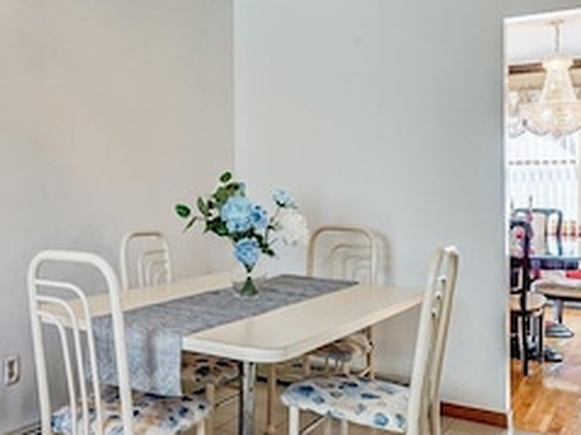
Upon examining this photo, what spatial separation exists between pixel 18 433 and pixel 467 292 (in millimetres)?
2466

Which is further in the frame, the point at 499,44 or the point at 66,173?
the point at 499,44

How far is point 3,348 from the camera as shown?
2.85m

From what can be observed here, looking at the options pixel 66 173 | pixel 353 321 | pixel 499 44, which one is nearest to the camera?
pixel 353 321

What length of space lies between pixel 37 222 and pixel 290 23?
225cm

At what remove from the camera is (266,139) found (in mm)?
4625

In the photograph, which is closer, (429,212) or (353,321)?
(353,321)

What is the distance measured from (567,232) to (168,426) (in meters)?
6.42

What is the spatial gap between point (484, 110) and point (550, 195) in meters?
4.28

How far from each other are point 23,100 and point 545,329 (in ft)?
14.9

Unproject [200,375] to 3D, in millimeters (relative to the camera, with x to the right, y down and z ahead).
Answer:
(-394, 656, 2989)

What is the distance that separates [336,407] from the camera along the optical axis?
260 cm

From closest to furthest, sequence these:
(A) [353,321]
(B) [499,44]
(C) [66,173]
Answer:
(A) [353,321] → (C) [66,173] → (B) [499,44]

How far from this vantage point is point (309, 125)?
4506 millimetres

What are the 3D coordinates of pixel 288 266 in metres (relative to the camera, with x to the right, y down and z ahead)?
(-0.06, 0.29, 4.55)

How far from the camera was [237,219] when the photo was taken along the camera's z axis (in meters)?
2.89

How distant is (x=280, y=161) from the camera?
4592 mm

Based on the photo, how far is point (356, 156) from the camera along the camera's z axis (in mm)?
4392

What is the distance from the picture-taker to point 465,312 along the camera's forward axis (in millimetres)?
4176

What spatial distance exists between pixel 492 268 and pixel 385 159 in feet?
2.63

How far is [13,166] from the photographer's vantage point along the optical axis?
9.45 feet

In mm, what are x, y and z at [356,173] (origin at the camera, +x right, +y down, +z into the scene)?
(339, -267, 4398)
